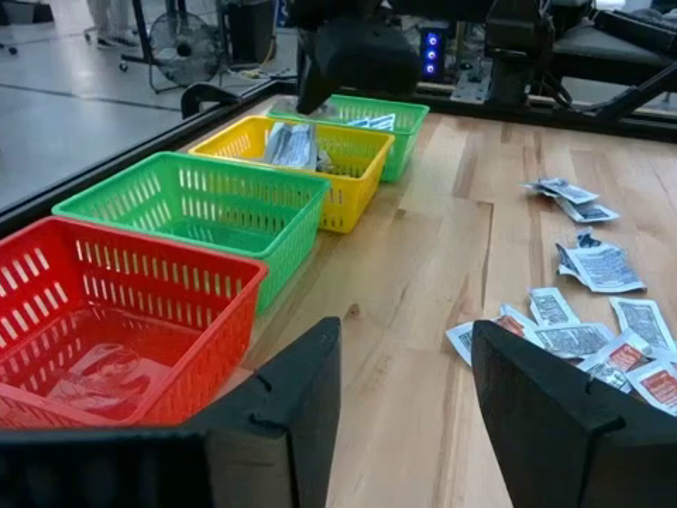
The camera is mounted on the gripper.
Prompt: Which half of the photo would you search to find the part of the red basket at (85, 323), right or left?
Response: left

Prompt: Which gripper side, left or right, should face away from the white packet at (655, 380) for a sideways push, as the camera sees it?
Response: left

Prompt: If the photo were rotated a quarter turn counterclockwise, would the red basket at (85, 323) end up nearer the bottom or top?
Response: bottom

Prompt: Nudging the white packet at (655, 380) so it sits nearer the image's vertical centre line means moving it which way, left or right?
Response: left

